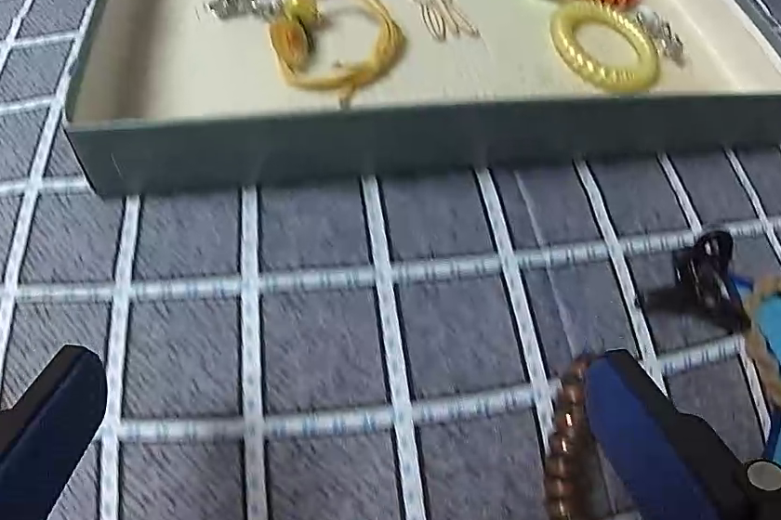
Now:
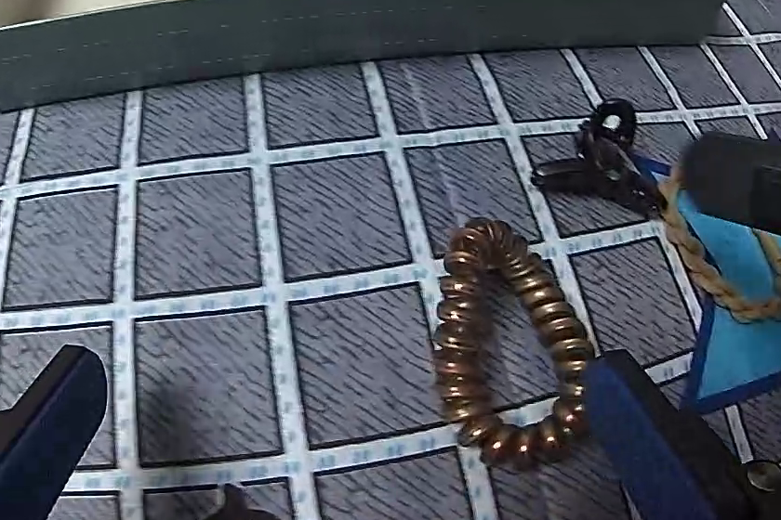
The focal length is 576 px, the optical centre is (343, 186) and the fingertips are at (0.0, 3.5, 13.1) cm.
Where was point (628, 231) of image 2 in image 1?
[714, 349]
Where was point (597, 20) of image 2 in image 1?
[690, 129]
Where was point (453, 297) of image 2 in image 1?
[568, 422]
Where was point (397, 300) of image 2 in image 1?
[515, 420]
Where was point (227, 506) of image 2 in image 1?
out of view
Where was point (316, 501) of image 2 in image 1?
out of view
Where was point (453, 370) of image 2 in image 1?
[559, 485]
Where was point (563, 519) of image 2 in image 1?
out of view
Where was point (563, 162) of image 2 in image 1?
[665, 286]
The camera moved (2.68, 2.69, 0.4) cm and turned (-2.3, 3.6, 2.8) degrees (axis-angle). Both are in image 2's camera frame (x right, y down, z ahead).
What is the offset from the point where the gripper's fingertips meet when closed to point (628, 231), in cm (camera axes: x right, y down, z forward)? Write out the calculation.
In image 1: (714, 349)
Lens distortion: too large to triangulate
Depth by eye ~ 15.9 cm
Right of the camera ~ 8.6 cm
Down from the camera ~ 1.4 cm
From the fingertips = (right, down, depth) - fingertips = (8.6, 1.4, 15.9) - (0.0, 3.5, 13.1) = (8.6, -2.1, 2.8) cm
Between the fingers? no
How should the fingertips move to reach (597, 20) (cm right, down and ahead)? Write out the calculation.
In image 1: (690, 129)
Lens distortion: too large to triangulate
Depth by eye ~ 19.4 cm
Right of the camera ~ 9.5 cm
Down from the camera ~ -6.2 cm
From the fingertips = (right, down, depth) - fingertips = (9.5, -6.2, 19.4) - (0.0, 3.5, 13.1) = (9.5, -9.7, 6.3) cm
Between the fingers? no
